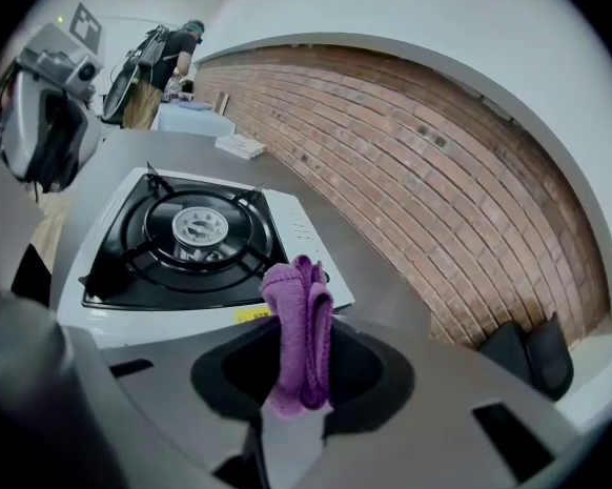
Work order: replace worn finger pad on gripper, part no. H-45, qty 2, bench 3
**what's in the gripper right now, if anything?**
a folded purple cloth

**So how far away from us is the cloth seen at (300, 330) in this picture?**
It's about 3 inches away.

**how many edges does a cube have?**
A cube has 12 edges.

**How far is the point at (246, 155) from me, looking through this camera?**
I'd estimate 24 inches.

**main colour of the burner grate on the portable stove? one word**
Black

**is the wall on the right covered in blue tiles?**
No, the wall on the right is reddish-brown brick.

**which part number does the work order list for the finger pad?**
The work order lists part number H-45.

